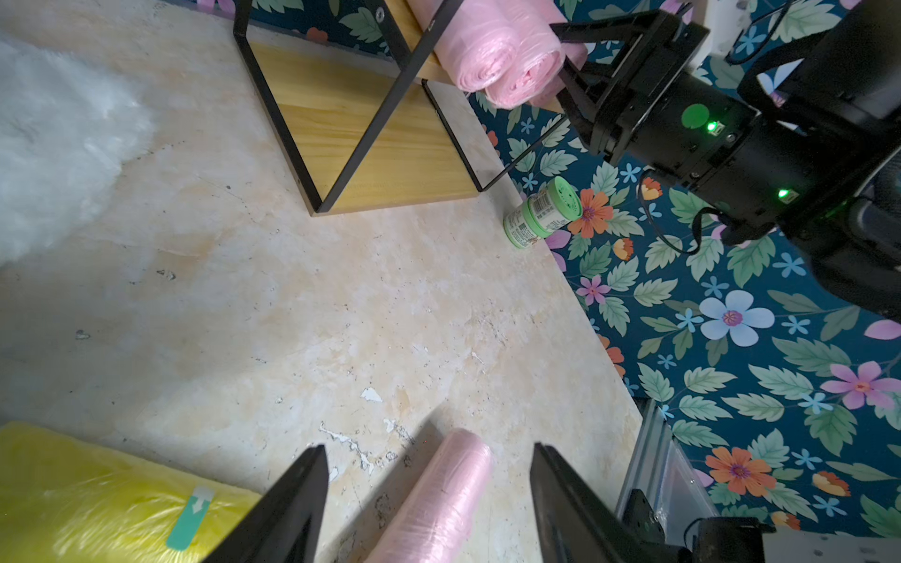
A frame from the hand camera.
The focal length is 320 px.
The side of the gripper that the teal sticker is on is the left.
With the gripper as reference, the jar sits to the right.
